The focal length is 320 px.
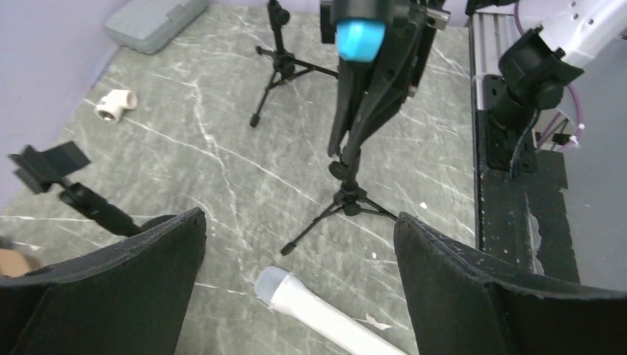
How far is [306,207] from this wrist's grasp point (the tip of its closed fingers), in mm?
324

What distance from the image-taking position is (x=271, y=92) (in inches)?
23.25

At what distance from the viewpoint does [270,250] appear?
44.3 cm

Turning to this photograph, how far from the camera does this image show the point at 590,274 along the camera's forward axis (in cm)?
40.6

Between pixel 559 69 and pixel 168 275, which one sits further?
pixel 559 69

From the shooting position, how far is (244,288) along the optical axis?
0.420 m

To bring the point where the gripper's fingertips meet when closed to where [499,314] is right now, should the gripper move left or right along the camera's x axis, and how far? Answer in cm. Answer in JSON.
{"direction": "right", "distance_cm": 4.5}

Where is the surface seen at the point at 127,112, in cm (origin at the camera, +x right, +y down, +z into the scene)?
(-33.9, -12.4, 58.0)

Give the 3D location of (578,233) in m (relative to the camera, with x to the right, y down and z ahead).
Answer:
(0.364, 0.074, 0.432)

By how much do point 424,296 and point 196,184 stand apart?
450mm

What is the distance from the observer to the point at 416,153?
51.0 centimetres

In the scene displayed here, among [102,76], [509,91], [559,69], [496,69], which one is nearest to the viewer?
[559,69]

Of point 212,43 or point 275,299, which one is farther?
point 212,43

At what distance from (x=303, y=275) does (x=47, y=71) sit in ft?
1.821

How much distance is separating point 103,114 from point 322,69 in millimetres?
392

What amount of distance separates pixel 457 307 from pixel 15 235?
61.8 cm

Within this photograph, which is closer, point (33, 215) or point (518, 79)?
point (518, 79)

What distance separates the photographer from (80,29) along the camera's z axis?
591 millimetres

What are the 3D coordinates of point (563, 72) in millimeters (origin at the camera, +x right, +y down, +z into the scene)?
(318, -135, 399)

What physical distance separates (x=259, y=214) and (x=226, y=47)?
386mm

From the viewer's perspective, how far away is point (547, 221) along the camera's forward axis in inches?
17.32

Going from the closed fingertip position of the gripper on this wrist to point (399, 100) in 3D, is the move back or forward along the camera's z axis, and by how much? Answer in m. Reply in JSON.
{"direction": "forward", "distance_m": 0.135}

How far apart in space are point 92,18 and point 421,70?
0.660 metres

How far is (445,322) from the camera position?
92mm

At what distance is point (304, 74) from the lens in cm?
60.8

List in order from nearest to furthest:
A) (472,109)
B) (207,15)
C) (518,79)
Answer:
(518,79), (472,109), (207,15)

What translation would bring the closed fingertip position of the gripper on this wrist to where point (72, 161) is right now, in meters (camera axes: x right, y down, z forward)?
(-0.208, -0.033, 0.132)
